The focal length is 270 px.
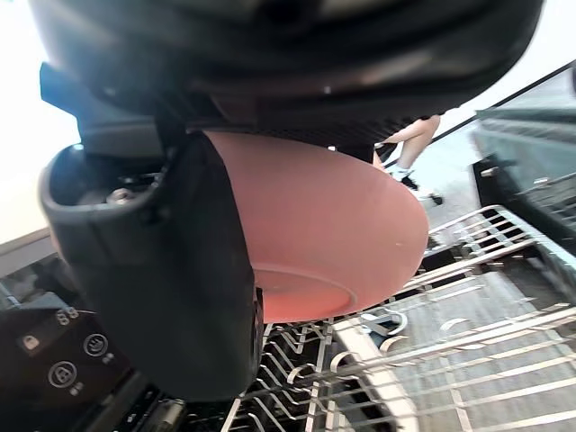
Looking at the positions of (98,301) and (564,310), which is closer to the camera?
(98,301)

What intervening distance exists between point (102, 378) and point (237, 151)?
220mm

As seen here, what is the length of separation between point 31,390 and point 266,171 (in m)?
0.212

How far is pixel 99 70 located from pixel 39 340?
21.2cm

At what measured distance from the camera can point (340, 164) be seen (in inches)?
3.28

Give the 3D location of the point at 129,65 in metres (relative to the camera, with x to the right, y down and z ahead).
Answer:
(-0.025, -0.024, 0.043)

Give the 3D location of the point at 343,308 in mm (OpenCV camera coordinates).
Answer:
(25, 44, 132)

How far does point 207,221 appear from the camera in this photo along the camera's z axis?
0.054 metres

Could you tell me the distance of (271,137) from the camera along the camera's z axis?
7.6 centimetres

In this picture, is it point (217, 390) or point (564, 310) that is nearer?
point (217, 390)

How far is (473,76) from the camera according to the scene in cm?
4.8

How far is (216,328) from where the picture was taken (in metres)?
0.061

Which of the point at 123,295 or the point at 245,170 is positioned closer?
the point at 123,295

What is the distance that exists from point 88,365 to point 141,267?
21.0 cm

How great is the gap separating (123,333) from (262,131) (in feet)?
0.185

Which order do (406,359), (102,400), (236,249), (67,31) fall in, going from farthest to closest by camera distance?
(406,359) > (102,400) > (236,249) > (67,31)

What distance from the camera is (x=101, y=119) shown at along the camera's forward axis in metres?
0.047

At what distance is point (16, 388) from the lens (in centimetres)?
15.6

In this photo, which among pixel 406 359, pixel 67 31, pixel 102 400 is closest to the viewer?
pixel 67 31

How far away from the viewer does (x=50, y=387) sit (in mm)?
171

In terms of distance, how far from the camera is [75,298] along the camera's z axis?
0.663 feet

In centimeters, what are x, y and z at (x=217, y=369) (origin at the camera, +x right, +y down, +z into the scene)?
(-1.9, 3.8, 6.9)

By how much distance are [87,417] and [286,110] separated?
247mm
